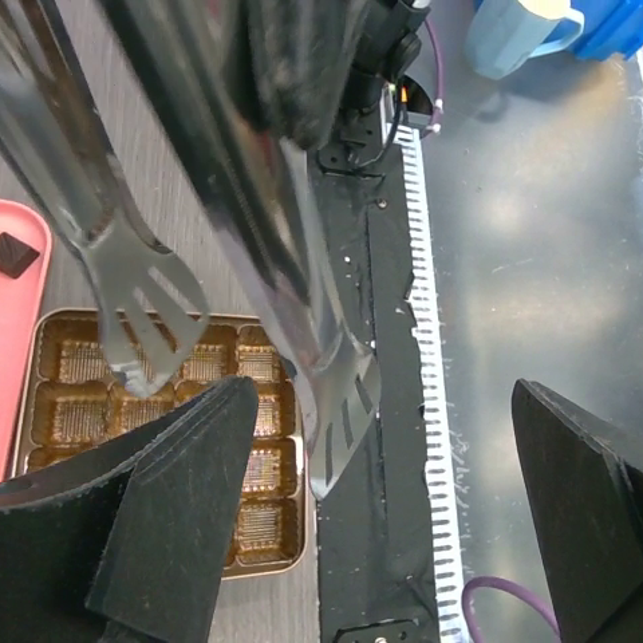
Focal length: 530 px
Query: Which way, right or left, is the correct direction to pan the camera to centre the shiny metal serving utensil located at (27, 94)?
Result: Left
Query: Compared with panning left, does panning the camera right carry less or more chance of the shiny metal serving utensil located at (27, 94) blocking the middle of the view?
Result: Less
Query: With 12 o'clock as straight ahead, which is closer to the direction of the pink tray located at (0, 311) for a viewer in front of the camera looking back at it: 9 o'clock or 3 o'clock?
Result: 3 o'clock
